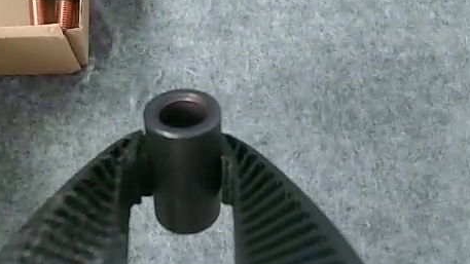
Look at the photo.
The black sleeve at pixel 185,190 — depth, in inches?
Approximately 4.8 in.
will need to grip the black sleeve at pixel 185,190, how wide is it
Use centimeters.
Approximately 1.8 cm.
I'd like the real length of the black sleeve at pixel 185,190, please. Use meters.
Approximately 0.042 m.
